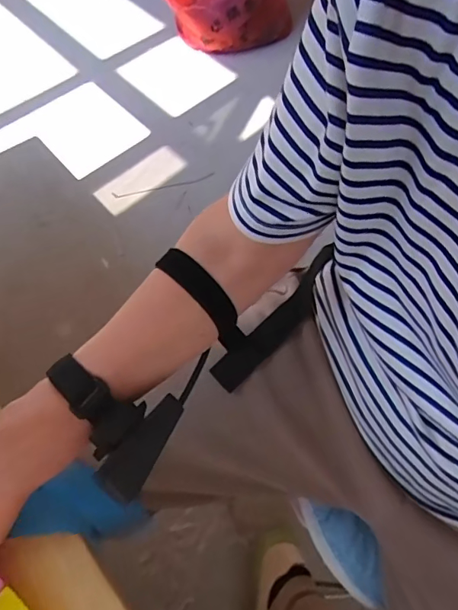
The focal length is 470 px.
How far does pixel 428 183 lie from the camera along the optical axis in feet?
0.777

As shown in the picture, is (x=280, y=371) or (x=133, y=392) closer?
(x=133, y=392)

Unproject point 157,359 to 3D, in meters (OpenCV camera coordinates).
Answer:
(-0.051, 0.038, 0.335)

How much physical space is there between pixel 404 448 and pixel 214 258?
20.1 centimetres

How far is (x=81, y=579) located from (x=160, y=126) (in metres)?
1.184

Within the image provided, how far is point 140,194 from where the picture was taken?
1200 mm

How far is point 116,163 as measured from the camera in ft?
4.093

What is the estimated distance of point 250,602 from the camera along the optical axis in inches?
33.08

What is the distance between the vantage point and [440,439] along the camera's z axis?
34.2cm

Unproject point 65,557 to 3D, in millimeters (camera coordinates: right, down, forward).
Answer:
(-129, 197, 382)

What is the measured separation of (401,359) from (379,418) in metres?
0.072

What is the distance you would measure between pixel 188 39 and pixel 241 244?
1.398 metres

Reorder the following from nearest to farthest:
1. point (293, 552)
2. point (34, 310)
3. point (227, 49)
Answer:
1. point (293, 552)
2. point (34, 310)
3. point (227, 49)

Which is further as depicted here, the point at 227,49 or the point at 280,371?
the point at 227,49

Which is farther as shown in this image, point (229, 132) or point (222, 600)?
point (229, 132)

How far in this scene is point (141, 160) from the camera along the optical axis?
1.252m

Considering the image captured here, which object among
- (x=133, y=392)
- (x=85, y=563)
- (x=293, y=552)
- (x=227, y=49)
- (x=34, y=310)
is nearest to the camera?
(x=133, y=392)

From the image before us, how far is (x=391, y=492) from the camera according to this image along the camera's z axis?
42.3cm

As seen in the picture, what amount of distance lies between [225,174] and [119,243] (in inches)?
13.85

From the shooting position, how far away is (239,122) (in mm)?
1334

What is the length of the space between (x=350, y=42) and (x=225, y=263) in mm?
176

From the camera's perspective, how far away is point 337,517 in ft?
1.592

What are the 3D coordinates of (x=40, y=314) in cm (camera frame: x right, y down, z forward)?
(-43.1, 2.1, 105.9)
